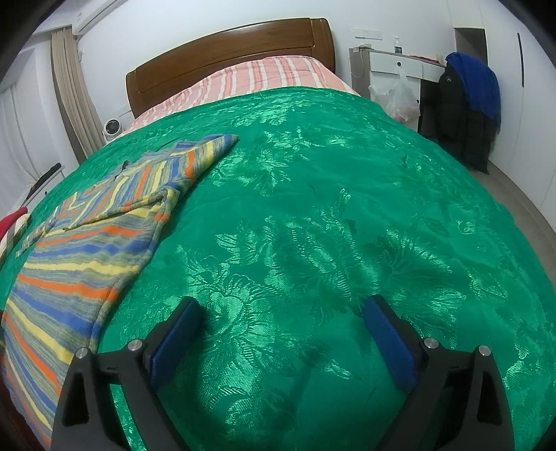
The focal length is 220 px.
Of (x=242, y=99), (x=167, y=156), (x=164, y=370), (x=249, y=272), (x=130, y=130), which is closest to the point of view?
(x=164, y=370)

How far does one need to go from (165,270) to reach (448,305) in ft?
0.583

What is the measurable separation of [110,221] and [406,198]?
0.993 ft

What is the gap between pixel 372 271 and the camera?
0.112m

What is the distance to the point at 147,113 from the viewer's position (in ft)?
4.765

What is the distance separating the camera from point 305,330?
0.303ft

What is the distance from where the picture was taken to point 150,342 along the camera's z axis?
64 millimetres

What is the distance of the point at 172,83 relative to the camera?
57.48 inches

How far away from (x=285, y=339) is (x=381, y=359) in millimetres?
46

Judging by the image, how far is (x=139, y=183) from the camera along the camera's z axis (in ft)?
0.846

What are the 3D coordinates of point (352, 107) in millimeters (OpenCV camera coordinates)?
(170, -277, 429)

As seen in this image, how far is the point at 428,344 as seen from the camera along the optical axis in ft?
0.190

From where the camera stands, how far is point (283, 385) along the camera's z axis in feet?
0.240

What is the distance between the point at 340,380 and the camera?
0.072 metres

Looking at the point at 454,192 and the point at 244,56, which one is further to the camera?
the point at 244,56

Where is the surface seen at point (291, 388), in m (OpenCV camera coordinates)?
(0.006, 0.068, 0.072)

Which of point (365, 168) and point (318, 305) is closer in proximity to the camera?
point (318, 305)

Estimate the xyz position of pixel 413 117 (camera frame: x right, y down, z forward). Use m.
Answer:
(1.019, -0.842, 1.255)

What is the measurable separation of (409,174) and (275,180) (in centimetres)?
13.4

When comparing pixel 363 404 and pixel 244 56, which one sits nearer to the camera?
pixel 363 404

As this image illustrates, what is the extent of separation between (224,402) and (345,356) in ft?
0.192

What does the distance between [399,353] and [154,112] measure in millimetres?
1954

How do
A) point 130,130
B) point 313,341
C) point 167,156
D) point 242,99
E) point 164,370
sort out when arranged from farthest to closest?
point 130,130 > point 242,99 > point 167,156 > point 313,341 > point 164,370
